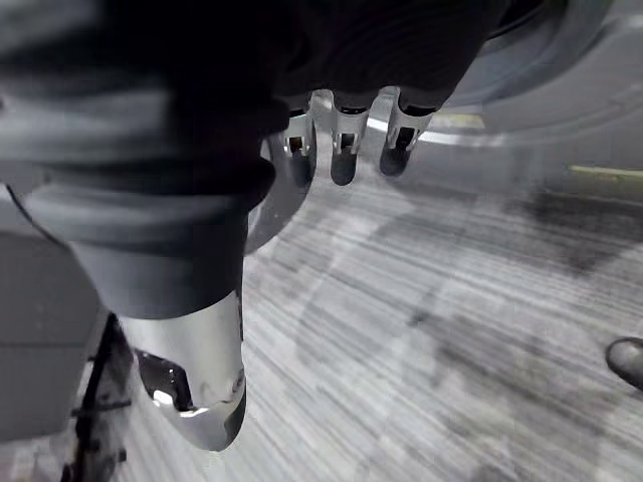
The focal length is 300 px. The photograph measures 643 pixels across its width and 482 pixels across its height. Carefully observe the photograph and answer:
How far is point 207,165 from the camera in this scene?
0.165ft

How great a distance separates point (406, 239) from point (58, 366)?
1176 millimetres

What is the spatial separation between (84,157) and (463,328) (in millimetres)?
610

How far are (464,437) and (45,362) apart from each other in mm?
1219

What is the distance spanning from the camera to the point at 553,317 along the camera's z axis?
1.540 ft

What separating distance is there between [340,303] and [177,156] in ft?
2.321

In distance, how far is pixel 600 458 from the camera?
408mm

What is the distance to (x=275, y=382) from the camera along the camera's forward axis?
2.729ft

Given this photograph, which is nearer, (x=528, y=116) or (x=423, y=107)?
(x=423, y=107)

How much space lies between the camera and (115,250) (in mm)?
51

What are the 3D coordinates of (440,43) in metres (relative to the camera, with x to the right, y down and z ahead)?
(0.029, -0.047, 0.068)

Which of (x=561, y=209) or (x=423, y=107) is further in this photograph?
(x=561, y=209)

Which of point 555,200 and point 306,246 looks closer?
point 555,200

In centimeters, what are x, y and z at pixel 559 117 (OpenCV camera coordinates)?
(25.5, -13.9, 31.2)

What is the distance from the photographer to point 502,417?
1.615ft

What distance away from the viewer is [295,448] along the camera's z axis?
29.60 inches

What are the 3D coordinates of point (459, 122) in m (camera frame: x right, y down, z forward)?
(0.188, -0.167, 0.389)

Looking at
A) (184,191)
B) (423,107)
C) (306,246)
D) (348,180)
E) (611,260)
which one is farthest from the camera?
(306,246)

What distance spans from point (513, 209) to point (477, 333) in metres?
0.226

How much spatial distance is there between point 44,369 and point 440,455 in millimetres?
1189

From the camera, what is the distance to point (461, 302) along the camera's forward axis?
559 mm

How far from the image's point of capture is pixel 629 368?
15.93 inches

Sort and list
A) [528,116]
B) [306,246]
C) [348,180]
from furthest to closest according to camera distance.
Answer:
[306,246], [528,116], [348,180]
